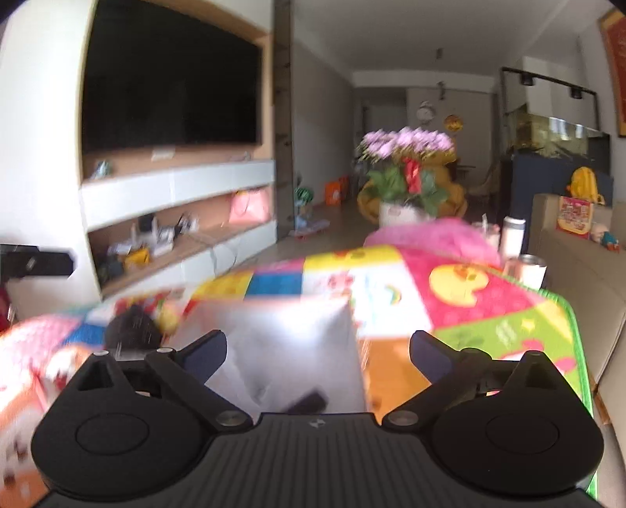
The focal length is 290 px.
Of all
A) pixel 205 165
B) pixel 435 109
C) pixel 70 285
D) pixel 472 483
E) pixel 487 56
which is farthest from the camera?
pixel 435 109

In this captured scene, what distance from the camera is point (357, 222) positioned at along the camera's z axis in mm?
3176

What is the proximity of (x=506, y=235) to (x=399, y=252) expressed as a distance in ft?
1.206

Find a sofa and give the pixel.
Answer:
[579,274]

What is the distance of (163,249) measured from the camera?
5.196 feet

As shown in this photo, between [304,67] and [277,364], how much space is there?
3750 mm

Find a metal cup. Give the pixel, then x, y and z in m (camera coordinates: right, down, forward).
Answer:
(528,270), at (0.520, 0.016, 0.580)

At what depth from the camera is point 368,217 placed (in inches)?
75.65

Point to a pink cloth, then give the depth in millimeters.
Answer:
(430, 235), 714 millimeters

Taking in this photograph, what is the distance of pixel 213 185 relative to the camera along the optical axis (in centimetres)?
174.6

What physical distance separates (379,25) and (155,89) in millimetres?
3066

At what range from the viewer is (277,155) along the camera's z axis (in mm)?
2435

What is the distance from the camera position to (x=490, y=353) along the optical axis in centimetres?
33.2

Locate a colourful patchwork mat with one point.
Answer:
[450,297]

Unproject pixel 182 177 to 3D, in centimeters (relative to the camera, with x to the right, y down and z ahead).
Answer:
(-75.9, -48.6, 148.4)

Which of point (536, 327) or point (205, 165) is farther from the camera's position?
point (205, 165)

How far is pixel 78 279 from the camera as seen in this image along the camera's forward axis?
0.942 m

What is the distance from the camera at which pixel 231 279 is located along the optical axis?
1.800ft

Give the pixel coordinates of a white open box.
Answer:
(282, 344)

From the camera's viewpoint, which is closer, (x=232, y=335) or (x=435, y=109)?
(x=232, y=335)

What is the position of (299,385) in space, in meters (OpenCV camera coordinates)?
(-0.019, 0.134, 0.304)

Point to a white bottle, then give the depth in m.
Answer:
[513,235], 0.670 m

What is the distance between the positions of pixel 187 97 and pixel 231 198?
92.9cm
